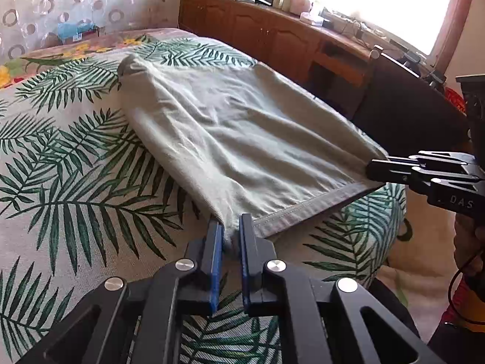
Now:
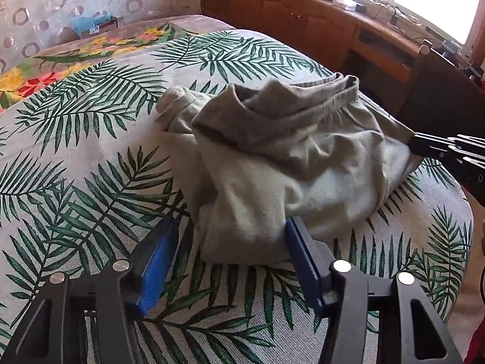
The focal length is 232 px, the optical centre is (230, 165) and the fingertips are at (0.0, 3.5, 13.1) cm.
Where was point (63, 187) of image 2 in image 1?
[52, 130]
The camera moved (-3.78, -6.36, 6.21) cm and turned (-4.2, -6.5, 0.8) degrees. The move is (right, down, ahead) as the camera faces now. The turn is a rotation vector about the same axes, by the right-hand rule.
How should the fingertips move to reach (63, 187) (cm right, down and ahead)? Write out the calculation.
In image 1: (52, 130)
Lens distortion: too large to triangulate
Depth: about 13.8 cm
Right of the camera: about -12.4 cm
Down from the camera: about 1.6 cm
From the fingertips = (right, down, depth) - fingertips = (-12.4, 1.6, 13.8) - (0.0, 3.5, 13.1) = (-12.4, -1.9, 0.7) cm
Between the fingers? no
